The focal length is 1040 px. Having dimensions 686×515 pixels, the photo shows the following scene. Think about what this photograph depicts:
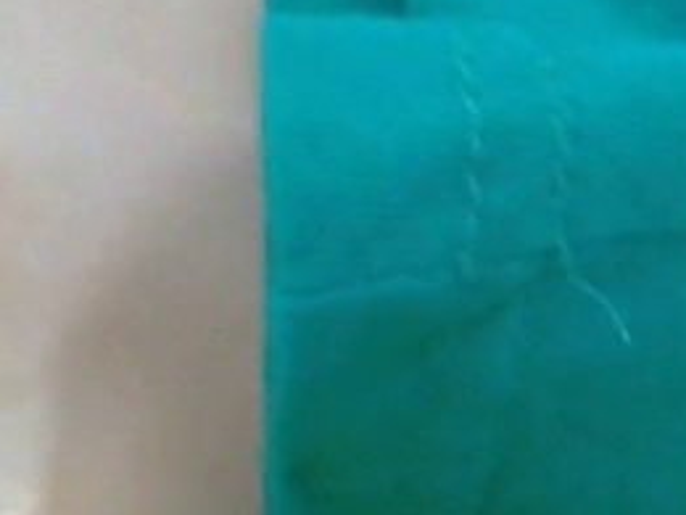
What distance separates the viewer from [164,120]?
9.8cm

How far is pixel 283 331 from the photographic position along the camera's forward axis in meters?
0.09

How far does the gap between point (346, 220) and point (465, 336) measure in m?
0.01

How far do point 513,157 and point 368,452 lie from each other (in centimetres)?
2.9

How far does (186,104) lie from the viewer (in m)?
0.10

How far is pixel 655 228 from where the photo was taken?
0.09 meters

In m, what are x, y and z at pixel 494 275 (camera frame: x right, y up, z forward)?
(0.013, -0.002, 0.091)

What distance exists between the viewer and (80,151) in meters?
0.10

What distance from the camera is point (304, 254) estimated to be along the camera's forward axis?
0.292 ft

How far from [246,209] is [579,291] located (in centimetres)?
3.2

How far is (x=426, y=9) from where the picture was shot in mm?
92

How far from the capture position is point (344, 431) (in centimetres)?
9.3

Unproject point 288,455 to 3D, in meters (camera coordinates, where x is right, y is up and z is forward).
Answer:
(-0.005, -0.018, 0.093)

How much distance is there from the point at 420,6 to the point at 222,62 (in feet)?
0.06

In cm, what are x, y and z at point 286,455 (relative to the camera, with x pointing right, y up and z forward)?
(-0.5, -1.8, 9.3)

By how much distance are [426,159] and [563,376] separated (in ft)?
0.08

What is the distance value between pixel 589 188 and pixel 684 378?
0.02 metres

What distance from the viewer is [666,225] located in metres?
0.09
